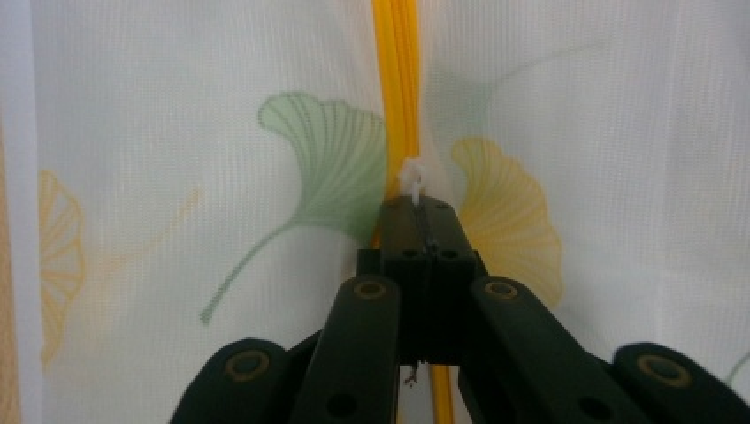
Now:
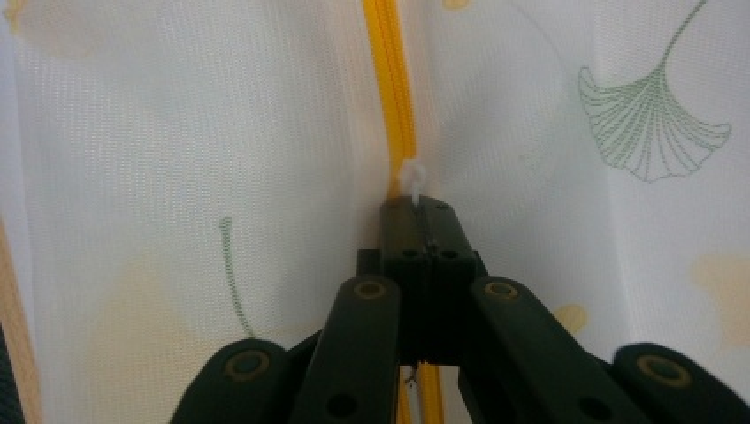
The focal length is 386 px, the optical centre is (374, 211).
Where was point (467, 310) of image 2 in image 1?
on the gripper
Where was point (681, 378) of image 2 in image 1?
on the gripper
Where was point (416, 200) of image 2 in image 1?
moved
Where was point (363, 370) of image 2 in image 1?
on the gripper
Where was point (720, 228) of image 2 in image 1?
out of view
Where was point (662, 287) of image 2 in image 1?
out of view
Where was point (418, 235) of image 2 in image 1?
on the gripper
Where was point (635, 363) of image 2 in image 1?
on the gripper
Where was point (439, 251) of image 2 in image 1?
on the gripper
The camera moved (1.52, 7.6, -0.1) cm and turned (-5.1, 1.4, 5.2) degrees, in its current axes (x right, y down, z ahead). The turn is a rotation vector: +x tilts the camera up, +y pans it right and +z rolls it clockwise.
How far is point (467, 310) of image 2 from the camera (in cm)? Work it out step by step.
Match in image 1: it moves with the camera, so can't triangulate
Depth ≈ 7.3 cm
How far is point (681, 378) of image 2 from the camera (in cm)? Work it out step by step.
Match in image 1: it moves with the camera, so can't triangulate
Depth ≈ 5.3 cm
